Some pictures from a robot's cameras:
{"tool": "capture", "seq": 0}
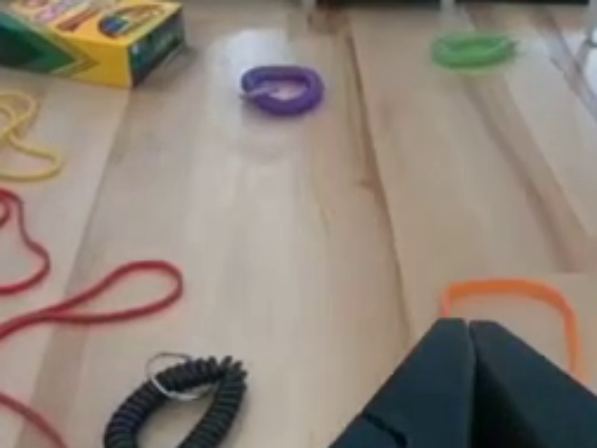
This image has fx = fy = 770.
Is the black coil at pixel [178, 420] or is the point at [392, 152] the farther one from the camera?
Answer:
the point at [392, 152]
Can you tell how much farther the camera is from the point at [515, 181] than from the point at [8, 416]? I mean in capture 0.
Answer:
11.6 cm
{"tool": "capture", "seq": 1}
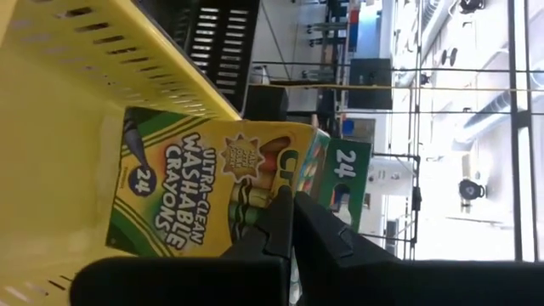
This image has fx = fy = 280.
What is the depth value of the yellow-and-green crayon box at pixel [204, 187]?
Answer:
12.3 cm
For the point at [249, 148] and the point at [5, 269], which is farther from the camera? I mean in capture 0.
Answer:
the point at [249, 148]
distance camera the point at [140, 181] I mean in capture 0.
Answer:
39.4 cm
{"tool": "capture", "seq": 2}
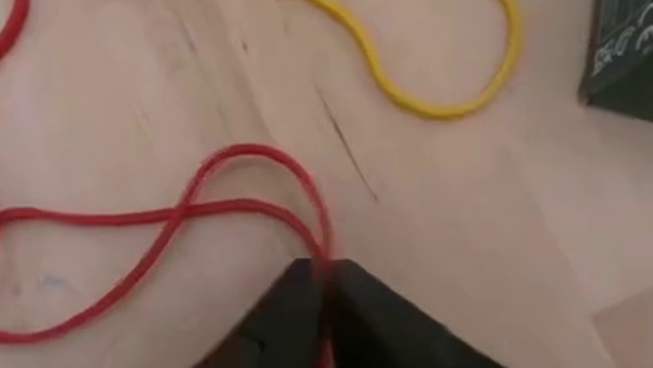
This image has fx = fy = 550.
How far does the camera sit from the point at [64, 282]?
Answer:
10.5 cm
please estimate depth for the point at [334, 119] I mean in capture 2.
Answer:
12.0 cm
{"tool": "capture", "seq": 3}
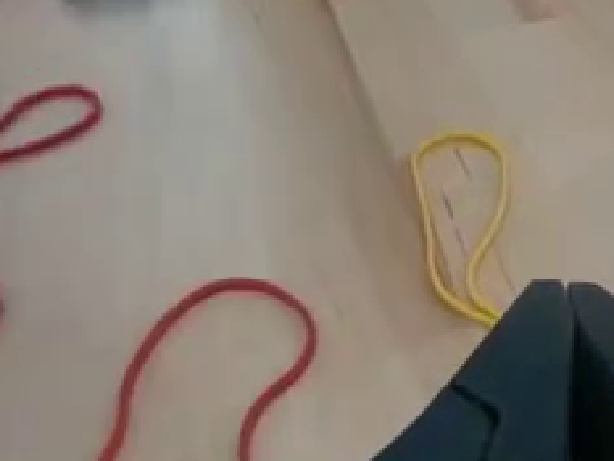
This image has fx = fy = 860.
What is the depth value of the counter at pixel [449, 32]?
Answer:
33.3 cm
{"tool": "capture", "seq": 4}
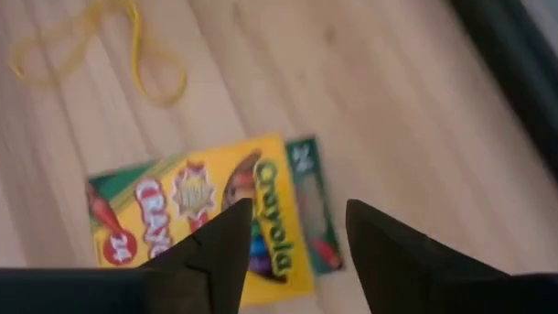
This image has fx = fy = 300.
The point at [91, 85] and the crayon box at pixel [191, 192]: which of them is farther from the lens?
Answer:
the point at [91, 85]
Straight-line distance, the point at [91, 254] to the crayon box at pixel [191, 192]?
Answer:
8.2 cm
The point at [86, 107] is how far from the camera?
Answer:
17.3 cm
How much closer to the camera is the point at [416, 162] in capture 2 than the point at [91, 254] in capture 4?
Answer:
4.2 cm
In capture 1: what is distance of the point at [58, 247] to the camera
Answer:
12.7 cm
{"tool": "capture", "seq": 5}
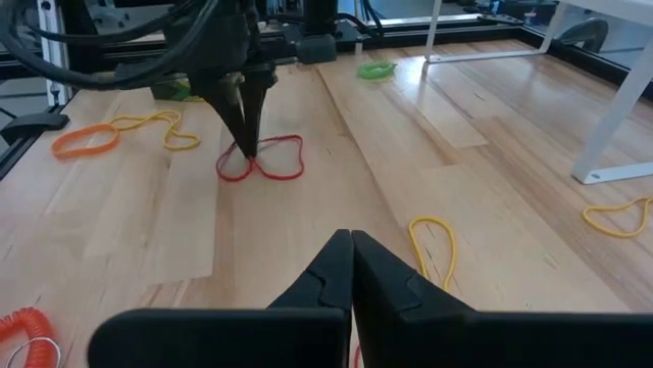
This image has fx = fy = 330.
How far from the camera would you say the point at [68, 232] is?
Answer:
25.0 cm
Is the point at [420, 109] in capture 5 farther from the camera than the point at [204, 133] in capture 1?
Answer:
yep
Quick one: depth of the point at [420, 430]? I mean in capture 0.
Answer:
7.1 cm
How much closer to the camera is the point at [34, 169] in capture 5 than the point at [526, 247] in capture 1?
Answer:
181.8 cm
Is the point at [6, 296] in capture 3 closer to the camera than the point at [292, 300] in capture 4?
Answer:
nope
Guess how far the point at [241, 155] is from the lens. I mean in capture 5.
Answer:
32.8 cm
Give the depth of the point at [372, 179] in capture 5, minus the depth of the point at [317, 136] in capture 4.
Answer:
13.7 cm
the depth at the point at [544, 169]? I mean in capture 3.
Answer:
26.9 cm
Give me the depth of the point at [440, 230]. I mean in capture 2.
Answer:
11.7 cm
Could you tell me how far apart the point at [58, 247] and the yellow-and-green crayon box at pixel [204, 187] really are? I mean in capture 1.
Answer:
7.5 cm
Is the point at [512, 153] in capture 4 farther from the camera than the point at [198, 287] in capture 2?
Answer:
yep
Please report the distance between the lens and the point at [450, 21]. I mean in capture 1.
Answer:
331.1 cm
